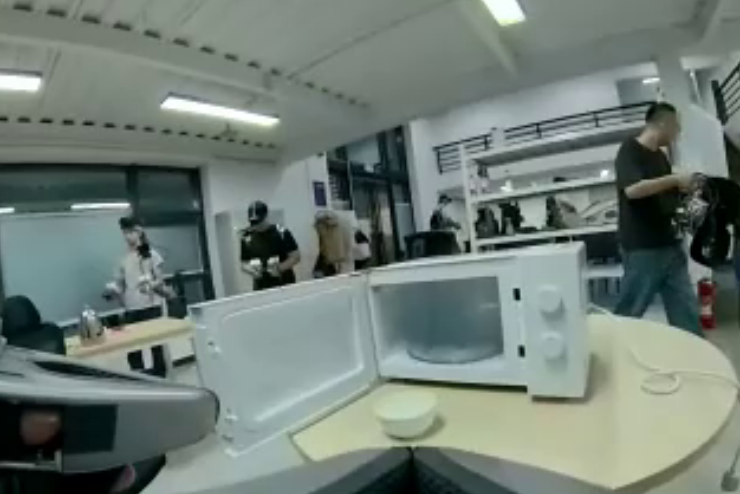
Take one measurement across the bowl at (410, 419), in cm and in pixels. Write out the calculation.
True size ~ 10.2 cm
Opposite edges: (374, 413), (438, 413)
Apparent size = 438 - 374 = 64 px
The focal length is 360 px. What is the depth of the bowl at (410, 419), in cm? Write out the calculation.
Depth = focal length * true size / apparent size = 360 * 10.2 / 64 = 57.4 cm
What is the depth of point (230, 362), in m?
0.513
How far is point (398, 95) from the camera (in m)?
4.013
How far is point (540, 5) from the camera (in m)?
2.449
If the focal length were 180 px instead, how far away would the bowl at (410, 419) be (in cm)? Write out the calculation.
Depth = focal length * true size / apparent size = 180 * 10.2 / 64 = 28.7 cm
